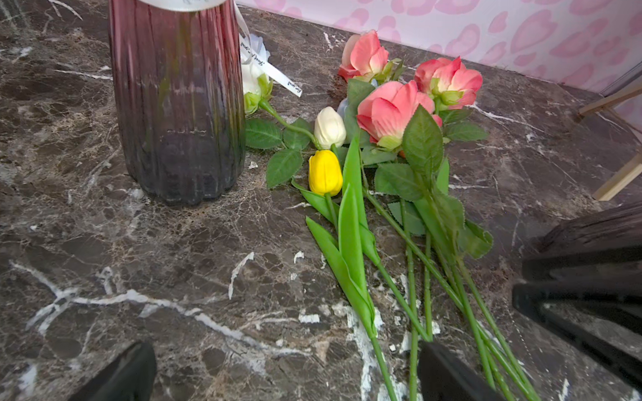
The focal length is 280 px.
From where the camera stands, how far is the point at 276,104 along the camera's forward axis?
0.346m

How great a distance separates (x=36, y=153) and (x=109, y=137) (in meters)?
0.058

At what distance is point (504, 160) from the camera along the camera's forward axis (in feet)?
1.443

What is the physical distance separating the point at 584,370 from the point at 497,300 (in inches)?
3.74

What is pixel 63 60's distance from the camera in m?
0.269

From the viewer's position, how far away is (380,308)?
264mm

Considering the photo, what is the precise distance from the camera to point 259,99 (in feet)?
0.944

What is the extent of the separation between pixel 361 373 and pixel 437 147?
0.200 m

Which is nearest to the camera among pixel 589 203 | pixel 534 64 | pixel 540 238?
pixel 540 238

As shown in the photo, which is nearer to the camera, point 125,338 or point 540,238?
point 125,338

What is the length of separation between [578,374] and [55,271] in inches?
18.46

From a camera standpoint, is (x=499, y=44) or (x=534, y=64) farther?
(x=534, y=64)

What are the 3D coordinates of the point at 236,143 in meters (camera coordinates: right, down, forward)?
(-0.069, -0.043, 0.219)

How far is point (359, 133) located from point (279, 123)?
9.7cm

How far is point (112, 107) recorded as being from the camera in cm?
26.4

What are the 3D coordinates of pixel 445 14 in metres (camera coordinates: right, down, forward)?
(0.211, -0.302, 0.517)

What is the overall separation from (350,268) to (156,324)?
0.159 metres

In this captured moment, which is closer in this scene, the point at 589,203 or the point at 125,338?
the point at 125,338

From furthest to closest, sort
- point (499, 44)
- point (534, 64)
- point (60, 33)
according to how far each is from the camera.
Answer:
point (534, 64) > point (499, 44) > point (60, 33)

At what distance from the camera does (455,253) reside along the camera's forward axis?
0.951 feet

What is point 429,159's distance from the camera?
28.8 cm

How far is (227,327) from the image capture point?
211mm

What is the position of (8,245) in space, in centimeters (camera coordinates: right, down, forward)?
(-23.3, 3.2, 18.1)
